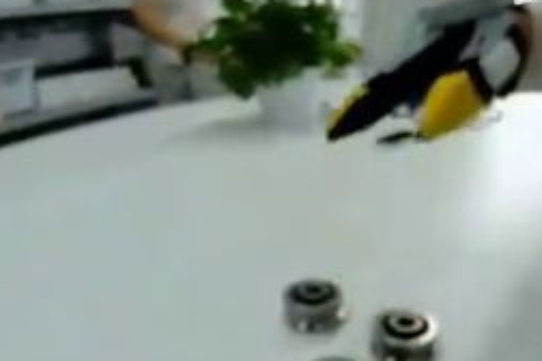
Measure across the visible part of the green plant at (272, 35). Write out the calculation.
Physical size ≈ 29.0 cm
Endpoints: (204, 54), (337, 18)
Size in the image = √((337 − 204)² + (54 − 18)²) = 138 px
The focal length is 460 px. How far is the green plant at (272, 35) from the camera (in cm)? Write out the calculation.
Depth = focal length × physical size ÷ size in the image = 460 × 29.0 ÷ 138 = 96.7 cm
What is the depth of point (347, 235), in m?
0.437
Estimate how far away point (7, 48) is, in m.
2.180
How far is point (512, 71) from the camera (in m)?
0.296
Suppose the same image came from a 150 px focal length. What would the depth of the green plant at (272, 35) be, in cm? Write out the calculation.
Depth = focal length × physical size ÷ size in the image = 150 × 29.0 ÷ 138 = 31.5 cm
